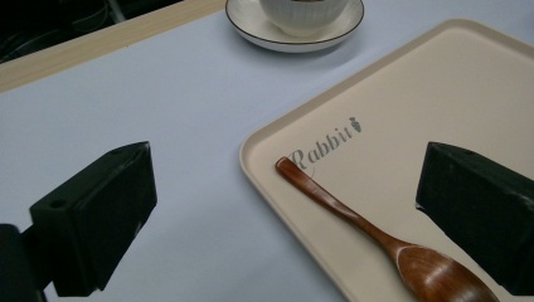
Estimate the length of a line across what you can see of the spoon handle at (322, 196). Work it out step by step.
Actual size ≈ 11.7 cm
Edges: (276, 164), (400, 250)
Size in the image = √((400 - 276)² + (250 - 164)²) = 151 px
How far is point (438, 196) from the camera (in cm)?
8.5
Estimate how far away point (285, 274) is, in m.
0.201
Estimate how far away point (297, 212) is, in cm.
22.5
